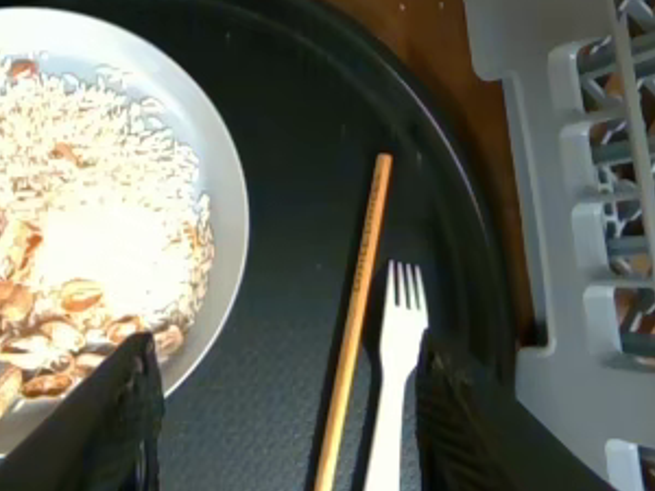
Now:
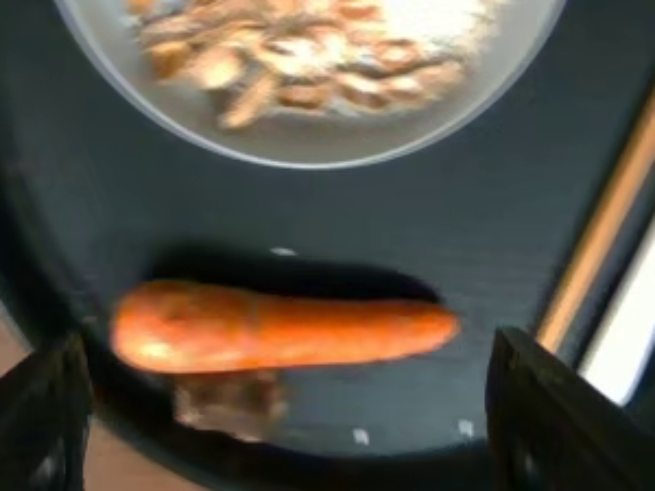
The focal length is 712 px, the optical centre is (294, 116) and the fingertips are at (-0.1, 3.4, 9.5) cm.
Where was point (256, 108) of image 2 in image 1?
[5, 405]
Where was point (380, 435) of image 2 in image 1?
out of view
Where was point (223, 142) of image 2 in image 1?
out of view
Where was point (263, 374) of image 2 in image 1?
out of view
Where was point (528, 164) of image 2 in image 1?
[257, 397]
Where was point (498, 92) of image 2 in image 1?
[212, 342]
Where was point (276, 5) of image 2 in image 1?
[8, 313]
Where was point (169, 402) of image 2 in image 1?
out of view
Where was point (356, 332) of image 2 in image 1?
out of view
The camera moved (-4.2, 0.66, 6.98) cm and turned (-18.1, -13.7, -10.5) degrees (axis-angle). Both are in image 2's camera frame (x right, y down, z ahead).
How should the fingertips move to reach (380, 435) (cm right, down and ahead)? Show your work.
Match in image 1: out of view, so can't triangulate
Depth by eye ~ 29.4 cm
Right of the camera = (x - centre x) * depth / focal length = (380 - 294) * 29.4 / 712 = 3.6 cm
Down from the camera = (y - centre y) * depth / focal length = (435 - 116) * 29.4 / 712 = 13.2 cm
From the fingertips = (right, down, depth) - fingertips = (3.6, 13.2, 29.4) - (-0.1, 3.4, 9.5) = (3.7, 9.8, 19.9) cm
Between the fingers? no
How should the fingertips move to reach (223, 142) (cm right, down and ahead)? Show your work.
Match in image 1: out of view, so can't triangulate
Depth by eye ~ 25.4 cm
Right of the camera = (x - centre x) * depth / focal length = (223 - 294) * 25.4 / 712 = -2.5 cm
Down from the camera = (y - centre y) * depth / focal length = (142 - 116) * 25.4 / 712 = 0.9 cm
From the fingertips = (right, down, depth) - fingertips = (-2.5, 0.9, 25.4) - (-0.1, 3.4, 9.5) = (-2.4, -2.5, 15.9) cm
Between the fingers? no
